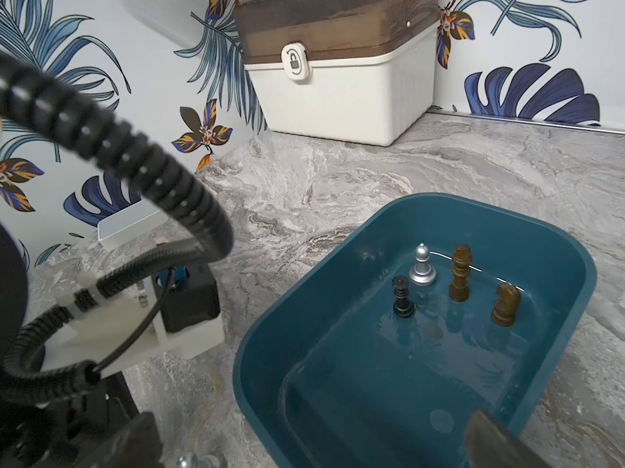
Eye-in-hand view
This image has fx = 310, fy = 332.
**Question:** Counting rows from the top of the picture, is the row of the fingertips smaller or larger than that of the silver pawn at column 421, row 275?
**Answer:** larger

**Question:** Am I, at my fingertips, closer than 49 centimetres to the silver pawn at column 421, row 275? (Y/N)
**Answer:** Y

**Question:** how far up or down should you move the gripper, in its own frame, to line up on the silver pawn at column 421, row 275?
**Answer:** down by 6.7 centimetres

